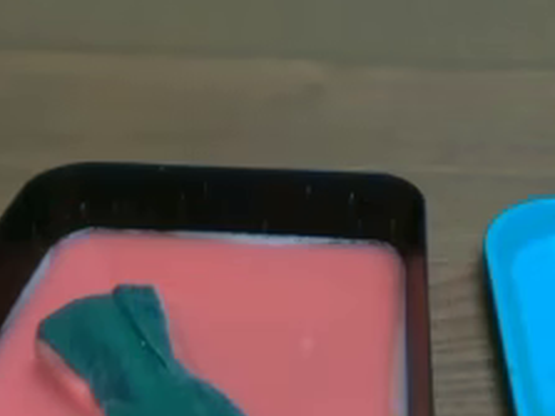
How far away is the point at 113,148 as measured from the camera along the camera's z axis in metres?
0.497

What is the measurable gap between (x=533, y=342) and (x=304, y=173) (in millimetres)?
132

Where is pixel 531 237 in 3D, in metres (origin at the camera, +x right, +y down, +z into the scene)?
(0.127, 0.015, 0.392)

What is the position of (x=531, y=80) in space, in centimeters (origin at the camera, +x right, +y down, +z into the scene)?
(18.3, -9.1, 56.3)

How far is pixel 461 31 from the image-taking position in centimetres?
57.7

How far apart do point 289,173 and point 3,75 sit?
0.295 metres

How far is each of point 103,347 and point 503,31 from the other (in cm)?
39.0

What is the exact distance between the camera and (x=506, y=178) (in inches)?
17.82

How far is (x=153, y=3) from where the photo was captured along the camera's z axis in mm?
598

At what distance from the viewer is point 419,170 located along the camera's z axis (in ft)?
1.524

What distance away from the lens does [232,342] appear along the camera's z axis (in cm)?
34.3

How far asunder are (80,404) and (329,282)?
0.391ft

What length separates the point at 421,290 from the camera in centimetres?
33.8

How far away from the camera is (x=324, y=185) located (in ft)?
1.274

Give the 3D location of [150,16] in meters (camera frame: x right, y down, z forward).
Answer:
(-0.091, -0.142, 0.604)

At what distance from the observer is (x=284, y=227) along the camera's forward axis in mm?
403
